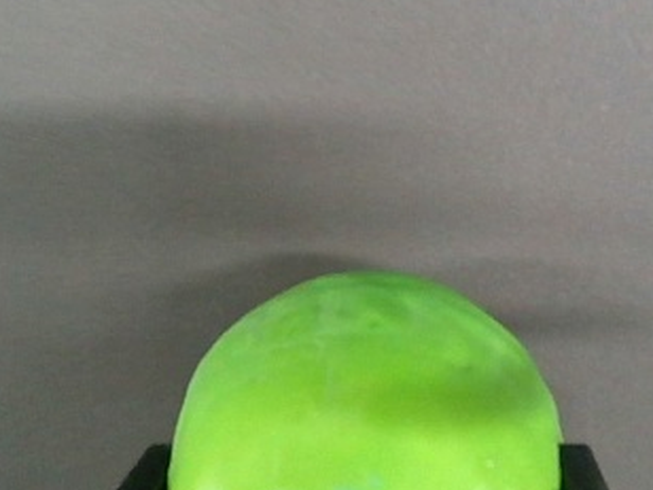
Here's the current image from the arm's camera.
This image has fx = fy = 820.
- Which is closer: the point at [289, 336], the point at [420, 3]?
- the point at [289, 336]
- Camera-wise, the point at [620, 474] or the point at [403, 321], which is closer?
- the point at [403, 321]
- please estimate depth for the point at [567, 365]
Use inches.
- about 8 inches
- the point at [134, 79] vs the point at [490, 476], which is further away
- the point at [134, 79]
